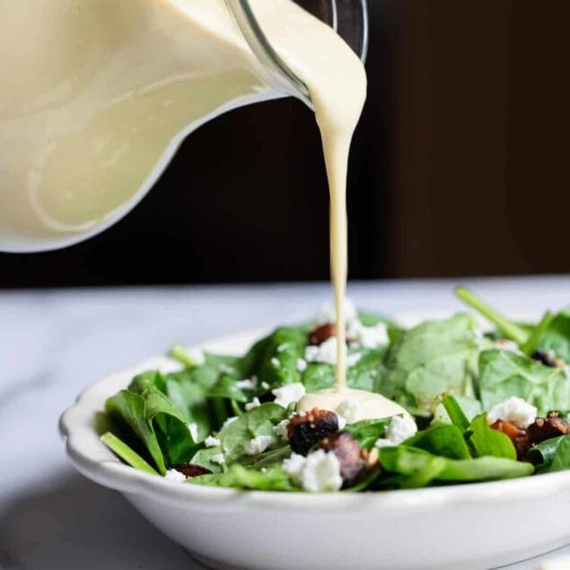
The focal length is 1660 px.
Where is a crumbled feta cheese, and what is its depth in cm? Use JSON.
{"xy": [513, 412], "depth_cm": 62.4}
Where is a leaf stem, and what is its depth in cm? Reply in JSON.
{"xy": [493, 316], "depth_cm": 75.8}
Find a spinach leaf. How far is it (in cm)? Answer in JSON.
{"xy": [450, 469], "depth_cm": 52.7}
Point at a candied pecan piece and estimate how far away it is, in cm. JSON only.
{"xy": [311, 429], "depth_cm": 55.5}
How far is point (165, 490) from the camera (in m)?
0.527
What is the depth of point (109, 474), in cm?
54.8
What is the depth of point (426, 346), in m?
0.691
